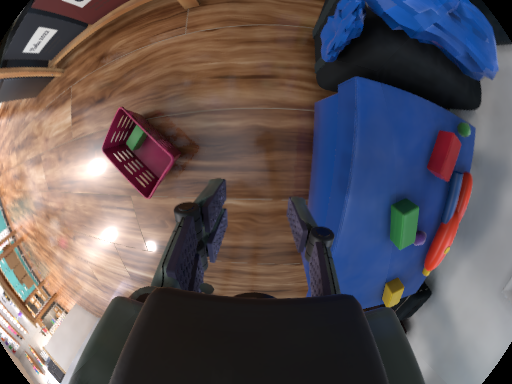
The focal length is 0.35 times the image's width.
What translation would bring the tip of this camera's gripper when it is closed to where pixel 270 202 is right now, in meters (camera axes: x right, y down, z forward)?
(0.033, 0.006, 0.277)

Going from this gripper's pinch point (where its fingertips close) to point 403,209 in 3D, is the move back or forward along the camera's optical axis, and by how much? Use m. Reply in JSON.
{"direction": "forward", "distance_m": 0.031}

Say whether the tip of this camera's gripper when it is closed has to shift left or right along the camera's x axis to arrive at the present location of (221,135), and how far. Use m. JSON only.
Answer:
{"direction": "left", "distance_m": 0.073}

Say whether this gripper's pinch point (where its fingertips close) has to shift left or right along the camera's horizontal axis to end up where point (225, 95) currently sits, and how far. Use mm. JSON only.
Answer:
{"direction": "left", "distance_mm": 63}

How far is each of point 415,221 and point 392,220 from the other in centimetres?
3.3

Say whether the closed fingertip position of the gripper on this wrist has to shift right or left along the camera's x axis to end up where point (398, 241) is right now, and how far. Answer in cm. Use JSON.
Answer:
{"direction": "right", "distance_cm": 18.6}

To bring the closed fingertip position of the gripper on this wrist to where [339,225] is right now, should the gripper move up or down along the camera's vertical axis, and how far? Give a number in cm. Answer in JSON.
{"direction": "down", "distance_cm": 2.4}

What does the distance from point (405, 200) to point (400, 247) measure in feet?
0.204

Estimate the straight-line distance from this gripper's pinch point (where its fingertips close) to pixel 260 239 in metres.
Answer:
0.333

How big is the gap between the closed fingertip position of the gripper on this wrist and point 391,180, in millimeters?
171

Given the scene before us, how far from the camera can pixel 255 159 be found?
1.228ft

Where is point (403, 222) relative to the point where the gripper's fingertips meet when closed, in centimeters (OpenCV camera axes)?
(17.4, 1.9, 2.8)

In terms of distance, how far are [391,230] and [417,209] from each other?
0.051m

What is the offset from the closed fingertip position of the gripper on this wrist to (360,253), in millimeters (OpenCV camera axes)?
(147, 69, 81)

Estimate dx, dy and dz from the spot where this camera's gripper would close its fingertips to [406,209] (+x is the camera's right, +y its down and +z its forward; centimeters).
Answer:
(17.9, 0.3, 2.8)

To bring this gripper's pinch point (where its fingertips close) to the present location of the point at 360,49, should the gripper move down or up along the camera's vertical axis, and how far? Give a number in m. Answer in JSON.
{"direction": "up", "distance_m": 0.165}

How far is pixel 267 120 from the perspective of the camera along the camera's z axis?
34.3 cm

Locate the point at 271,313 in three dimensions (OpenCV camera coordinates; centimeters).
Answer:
(0.2, 1.5, 1.8)

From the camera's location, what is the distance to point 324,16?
0.166 meters

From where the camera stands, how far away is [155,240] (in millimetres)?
477
